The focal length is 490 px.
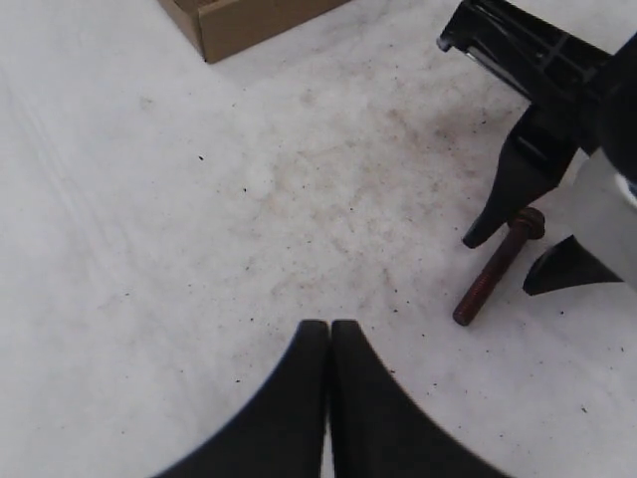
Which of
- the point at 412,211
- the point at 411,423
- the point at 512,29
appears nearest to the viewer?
the point at 411,423

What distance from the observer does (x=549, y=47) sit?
17.7 centimetres

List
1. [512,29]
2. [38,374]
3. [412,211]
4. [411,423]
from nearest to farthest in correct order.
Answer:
[411,423], [512,29], [38,374], [412,211]

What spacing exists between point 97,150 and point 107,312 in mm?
97

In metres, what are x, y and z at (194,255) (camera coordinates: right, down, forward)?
(-0.065, 0.020, 0.256)

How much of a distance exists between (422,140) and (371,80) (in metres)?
0.055

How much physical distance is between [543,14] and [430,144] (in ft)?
0.477

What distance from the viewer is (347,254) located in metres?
0.260

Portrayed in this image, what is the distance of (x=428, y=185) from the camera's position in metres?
0.282

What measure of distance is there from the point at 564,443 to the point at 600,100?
0.155 m

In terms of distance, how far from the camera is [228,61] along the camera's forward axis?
0.318 meters

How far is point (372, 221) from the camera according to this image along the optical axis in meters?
0.270

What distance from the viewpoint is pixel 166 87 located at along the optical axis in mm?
306

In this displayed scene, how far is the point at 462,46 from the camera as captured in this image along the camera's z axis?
0.190m

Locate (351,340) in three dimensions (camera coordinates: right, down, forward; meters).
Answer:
(0.007, 0.026, 0.103)

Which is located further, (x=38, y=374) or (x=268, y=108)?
(x=268, y=108)

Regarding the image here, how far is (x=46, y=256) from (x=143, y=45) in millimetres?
150

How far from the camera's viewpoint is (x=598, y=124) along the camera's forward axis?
15.4 cm

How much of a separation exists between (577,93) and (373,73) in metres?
0.167

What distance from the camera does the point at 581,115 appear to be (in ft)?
0.539

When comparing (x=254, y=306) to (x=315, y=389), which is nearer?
(x=315, y=389)

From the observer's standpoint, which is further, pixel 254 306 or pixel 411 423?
pixel 254 306

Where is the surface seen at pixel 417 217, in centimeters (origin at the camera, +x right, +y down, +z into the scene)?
(5.4, 0.0, 27.2)
